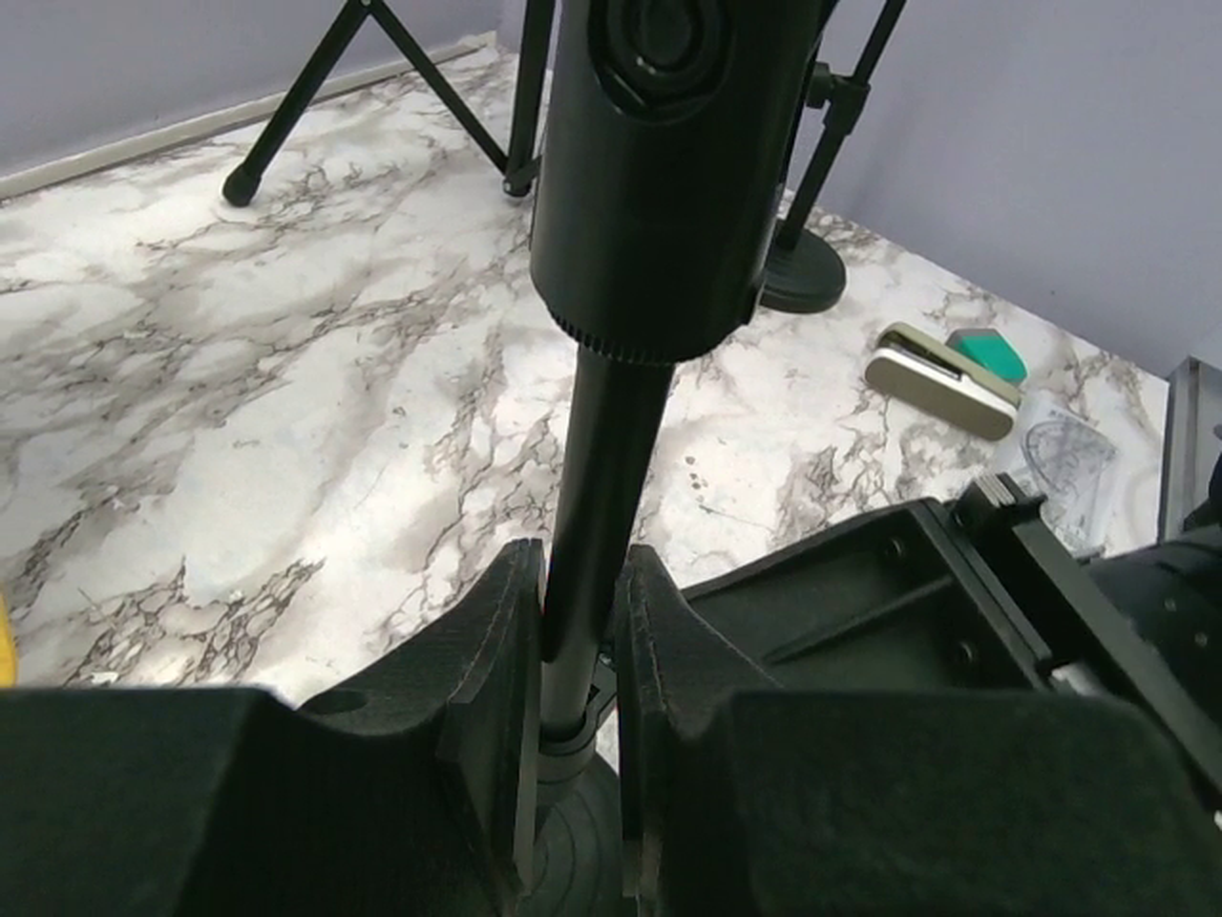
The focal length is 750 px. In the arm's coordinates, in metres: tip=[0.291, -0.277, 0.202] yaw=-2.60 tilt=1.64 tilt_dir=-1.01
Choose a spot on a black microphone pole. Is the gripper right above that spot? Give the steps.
Black microphone pole: at (596, 495)
Where the gripper would land: (495, 851)
Error right in the picture ≈ -0.006 m (measured parallel to the ground, though from here the point appears right of the landing spot)
Error up in the picture ≈ -0.021 m (measured parallel to the ground, though from here the point appears above the landing spot)
Picture right, in the arm's axes = (cos(yaw), sin(yaw)) = (cos(-2.60), sin(-2.60)) = (-0.857, -0.516)
Picture up, in the arm's axes = (-sin(yaw), cos(yaw)) = (0.516, -0.857)
Move = error right × picture right + error up × picture up = -0.006 × (-0.857, -0.516) + (-0.021) × (0.516, -0.857) = (-0.006, 0.021) m
Goal = tip + move = (0.291, -0.277) + (-0.006, 0.021) = (0.285, -0.256) m
Length of the move = √((-0.006)² + 0.021²) = 0.022 m
Lined up (within 0.02 m)? 0.022 ≥ 0.02, so no
